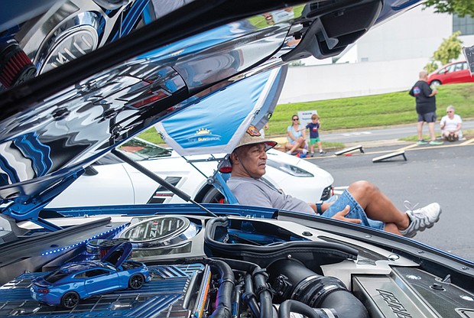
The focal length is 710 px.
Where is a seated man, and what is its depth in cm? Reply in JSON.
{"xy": [345, 206], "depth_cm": 400.5}
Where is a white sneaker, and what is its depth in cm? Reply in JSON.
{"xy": [421, 219], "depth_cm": 426.6}
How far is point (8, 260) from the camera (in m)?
2.666
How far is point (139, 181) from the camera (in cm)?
523.9
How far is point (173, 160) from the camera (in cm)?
545.7
